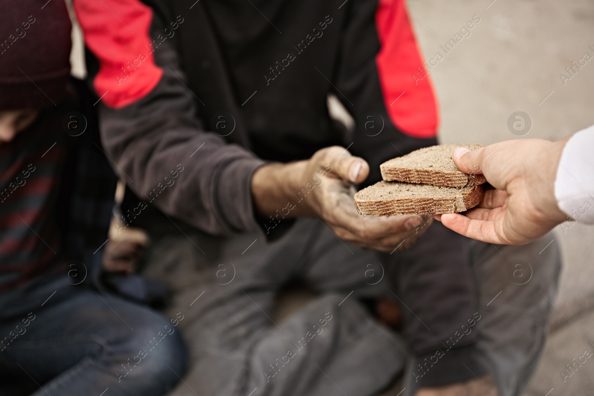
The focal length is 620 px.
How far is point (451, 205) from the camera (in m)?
0.55
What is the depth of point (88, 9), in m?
0.69
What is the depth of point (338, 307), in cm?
78.3
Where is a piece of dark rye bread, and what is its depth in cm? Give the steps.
Location: (415, 198)
Edge pixels: (355, 199), (482, 198)
Apparent size = sqrt((482 - 355)^2 + (199 - 198)^2) = 127 px
Actual size ≈ 11.5 cm
Distance = focal length * actual size / apparent size = 620 * 11.5 / 127 = 56.1 cm
